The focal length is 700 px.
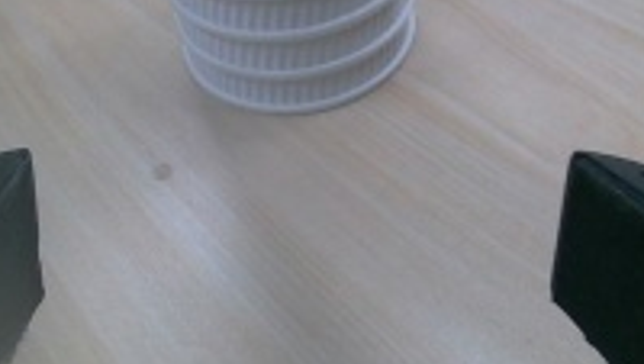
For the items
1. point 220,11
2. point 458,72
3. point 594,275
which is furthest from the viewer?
point 458,72

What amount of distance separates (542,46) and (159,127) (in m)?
0.123

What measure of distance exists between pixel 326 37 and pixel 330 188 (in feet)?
0.140

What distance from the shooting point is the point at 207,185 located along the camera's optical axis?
0.201m

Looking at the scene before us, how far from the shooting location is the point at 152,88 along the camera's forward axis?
22.8 centimetres

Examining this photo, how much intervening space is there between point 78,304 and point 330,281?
0.217ft

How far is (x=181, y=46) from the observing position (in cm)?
24.0

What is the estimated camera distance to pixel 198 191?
200mm

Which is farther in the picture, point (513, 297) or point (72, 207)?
point (72, 207)

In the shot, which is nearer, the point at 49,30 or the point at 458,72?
the point at 458,72

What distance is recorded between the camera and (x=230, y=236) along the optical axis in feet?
0.623

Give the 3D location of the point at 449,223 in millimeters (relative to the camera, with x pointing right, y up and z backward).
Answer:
(32, -11, -188)

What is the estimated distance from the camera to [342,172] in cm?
20.1

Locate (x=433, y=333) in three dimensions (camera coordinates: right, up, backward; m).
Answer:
(0.025, -0.035, -0.170)

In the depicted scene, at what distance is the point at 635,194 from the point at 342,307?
9.7 cm

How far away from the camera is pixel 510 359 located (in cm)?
16.6

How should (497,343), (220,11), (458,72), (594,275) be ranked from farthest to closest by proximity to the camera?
(458,72) > (220,11) > (497,343) > (594,275)

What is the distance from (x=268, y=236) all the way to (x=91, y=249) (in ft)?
0.164

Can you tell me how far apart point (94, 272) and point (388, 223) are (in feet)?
0.262

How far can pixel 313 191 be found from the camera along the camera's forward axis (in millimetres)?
197

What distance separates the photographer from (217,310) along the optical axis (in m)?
0.177

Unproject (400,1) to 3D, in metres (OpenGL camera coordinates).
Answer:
(0.023, 0.054, -0.210)

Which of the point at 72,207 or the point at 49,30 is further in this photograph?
the point at 49,30
